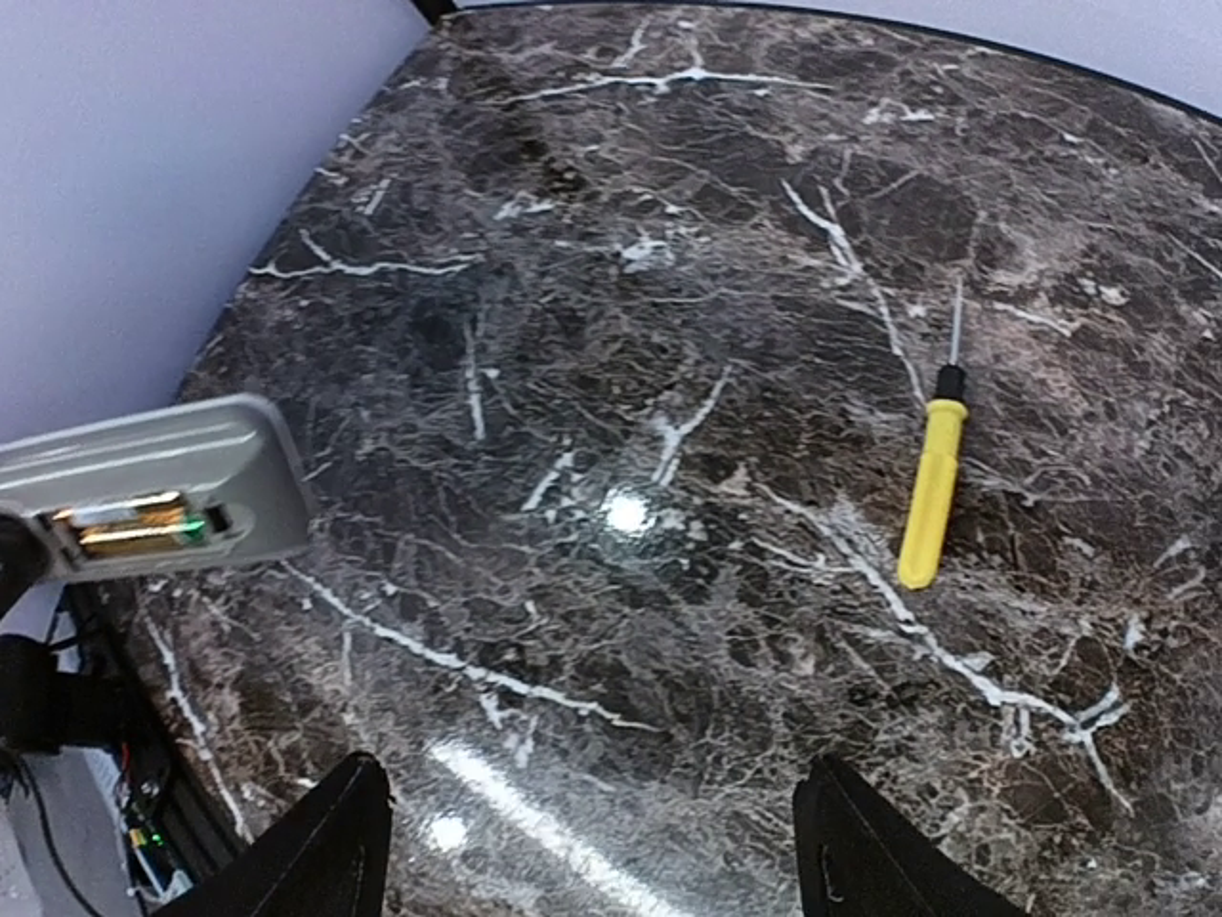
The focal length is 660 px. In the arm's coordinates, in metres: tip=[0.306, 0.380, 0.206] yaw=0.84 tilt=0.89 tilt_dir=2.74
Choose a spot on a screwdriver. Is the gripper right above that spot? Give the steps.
Screwdriver: pixel (948, 411)
Spot straight below the gripper: (768, 733)
Gap right in the image ~ 0.095 m
Gap up in the image ~ 0.128 m
Image right, in the arm's axes = (cos(yaw), sin(yaw)) = (cos(0.84), sin(0.84)) = (0.667, 0.745)
Image up, in the arm's axes = (-sin(yaw), cos(yaw)) = (-0.745, 0.667)
Move = gap right * image right + gap up * image up = 0.095 * (0.667, 0.745) + 0.128 * (-0.745, 0.667) = (-0.032, 0.156) m
New position = tip + move = (0.306, 0.380) + (-0.032, 0.156) = (0.274, 0.536) m
Distance to move = sqrt((-0.032)**2 + 0.156**2) = 0.159 m
Lined up (within 0.02 m)? 0.159 >= 0.02, so no
